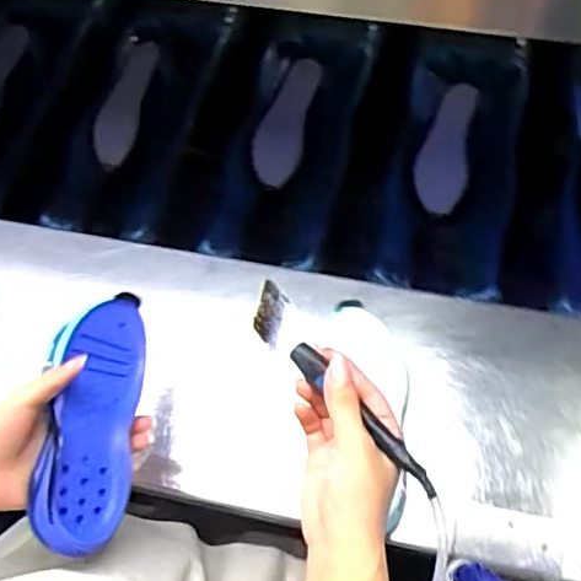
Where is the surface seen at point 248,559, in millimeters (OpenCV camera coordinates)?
(-38, 245, 614)

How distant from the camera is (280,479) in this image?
0.598 meters

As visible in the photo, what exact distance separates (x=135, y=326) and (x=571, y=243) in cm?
52.7

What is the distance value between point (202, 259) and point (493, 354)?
30.1 cm

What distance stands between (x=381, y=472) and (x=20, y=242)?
49.6 cm

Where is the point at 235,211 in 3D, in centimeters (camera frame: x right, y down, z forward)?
(-6.6, -9.4, 82.5)

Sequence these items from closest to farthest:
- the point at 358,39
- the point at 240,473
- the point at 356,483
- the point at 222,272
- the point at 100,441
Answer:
the point at 356,483
the point at 100,441
the point at 240,473
the point at 222,272
the point at 358,39

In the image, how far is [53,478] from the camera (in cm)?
49.1

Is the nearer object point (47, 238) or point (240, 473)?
point (240, 473)

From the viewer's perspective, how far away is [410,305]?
0.658m

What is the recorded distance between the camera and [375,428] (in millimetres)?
418

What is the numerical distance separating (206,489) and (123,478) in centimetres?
9.4

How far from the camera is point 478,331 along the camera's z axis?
640 millimetres

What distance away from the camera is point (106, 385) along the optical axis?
546mm

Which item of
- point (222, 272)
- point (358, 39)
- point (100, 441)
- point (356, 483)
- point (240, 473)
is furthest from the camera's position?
point (358, 39)

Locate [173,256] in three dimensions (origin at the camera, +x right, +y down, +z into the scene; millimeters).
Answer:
(-120, -35, 704)

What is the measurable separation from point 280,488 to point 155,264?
26.4cm

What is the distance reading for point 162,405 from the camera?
0.625 m

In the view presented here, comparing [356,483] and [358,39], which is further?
[358,39]

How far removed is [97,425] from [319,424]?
0.184m

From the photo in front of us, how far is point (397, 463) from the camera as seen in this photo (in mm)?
412

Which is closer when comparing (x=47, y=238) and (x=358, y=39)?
(x=47, y=238)

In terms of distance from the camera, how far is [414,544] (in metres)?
0.559
